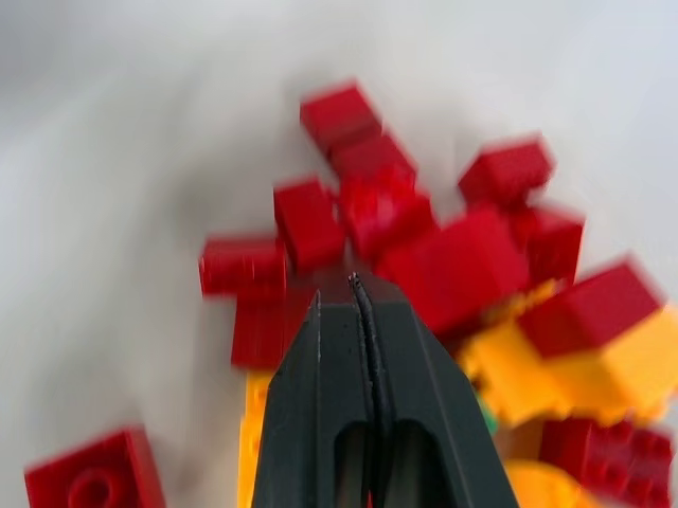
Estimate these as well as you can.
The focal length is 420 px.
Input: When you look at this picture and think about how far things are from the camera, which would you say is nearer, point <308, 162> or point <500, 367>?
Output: point <500, 367>
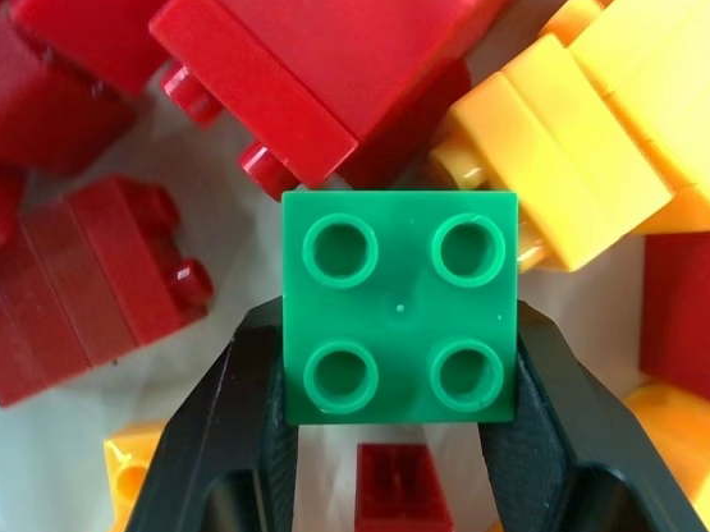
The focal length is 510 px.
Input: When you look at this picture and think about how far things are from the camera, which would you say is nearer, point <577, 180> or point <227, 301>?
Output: point <577, 180>
